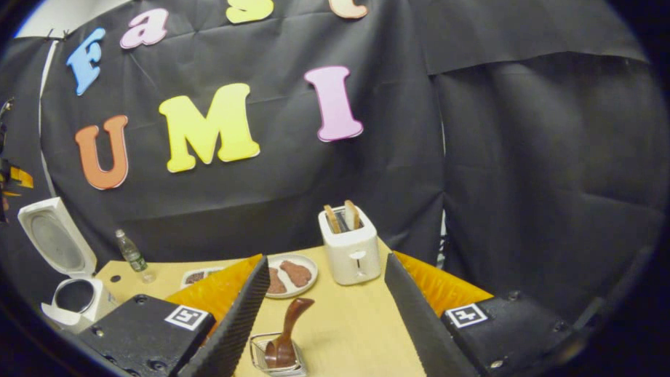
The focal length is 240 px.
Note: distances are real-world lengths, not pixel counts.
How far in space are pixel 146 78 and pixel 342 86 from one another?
0.805m

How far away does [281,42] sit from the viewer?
0.733 metres

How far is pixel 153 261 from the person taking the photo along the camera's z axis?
741 millimetres

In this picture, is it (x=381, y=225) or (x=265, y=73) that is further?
(x=381, y=225)

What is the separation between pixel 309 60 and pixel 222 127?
0.443 metres

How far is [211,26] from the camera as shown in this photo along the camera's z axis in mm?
629

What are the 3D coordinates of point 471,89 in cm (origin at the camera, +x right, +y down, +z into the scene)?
(52.7, -41.1, 70.8)

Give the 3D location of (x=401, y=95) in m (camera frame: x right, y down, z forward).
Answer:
(0.279, -0.427, 0.871)

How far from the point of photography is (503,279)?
70.3cm

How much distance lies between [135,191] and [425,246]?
1.326 meters

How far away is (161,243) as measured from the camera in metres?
0.741

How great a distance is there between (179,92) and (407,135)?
36.58 inches

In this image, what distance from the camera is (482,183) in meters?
0.782

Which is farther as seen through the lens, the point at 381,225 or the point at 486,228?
the point at 381,225

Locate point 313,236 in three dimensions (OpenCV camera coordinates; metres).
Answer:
(-0.081, 0.214, 0.908)

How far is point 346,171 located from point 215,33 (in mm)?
841

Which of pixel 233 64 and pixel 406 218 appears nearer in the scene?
pixel 233 64

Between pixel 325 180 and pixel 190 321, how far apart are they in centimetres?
81.9

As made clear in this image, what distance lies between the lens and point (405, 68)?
2.760 feet

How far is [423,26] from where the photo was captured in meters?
0.759

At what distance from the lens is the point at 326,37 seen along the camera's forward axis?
2.520 ft
